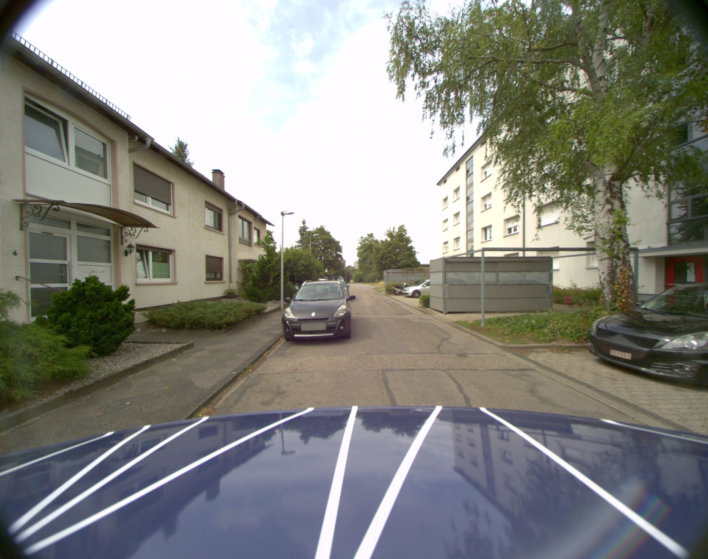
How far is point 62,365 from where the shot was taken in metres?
3.11

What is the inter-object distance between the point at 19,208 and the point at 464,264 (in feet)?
39.4

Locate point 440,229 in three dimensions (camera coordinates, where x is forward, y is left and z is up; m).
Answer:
(32.93, -11.34, 6.98)

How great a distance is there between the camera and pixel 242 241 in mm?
16122

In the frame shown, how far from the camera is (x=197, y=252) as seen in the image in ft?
39.1

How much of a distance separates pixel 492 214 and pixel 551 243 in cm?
700

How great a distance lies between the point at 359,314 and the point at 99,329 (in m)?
8.51

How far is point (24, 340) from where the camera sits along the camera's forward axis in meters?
3.01

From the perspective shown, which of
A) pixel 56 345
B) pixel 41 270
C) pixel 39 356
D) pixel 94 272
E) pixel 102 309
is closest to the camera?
pixel 39 356

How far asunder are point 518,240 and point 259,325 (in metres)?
18.1

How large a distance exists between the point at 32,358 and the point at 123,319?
71.6 inches

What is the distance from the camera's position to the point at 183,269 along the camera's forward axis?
35.7 feet

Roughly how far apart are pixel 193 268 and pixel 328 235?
3494cm

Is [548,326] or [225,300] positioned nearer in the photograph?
[548,326]

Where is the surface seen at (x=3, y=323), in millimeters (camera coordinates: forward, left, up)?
(2776, 3930, -462)

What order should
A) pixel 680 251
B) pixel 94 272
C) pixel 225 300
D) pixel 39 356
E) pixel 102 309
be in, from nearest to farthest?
pixel 39 356, pixel 102 309, pixel 94 272, pixel 680 251, pixel 225 300

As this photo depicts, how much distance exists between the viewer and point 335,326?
567 centimetres

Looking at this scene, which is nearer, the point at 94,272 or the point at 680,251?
the point at 94,272

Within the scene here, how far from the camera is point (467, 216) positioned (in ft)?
84.0

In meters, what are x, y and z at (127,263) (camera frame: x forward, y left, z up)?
(7.38, 6.77, 0.54)

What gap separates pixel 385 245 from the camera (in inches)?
1164

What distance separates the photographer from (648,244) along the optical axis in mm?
9959

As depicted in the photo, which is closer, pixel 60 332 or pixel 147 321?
pixel 60 332
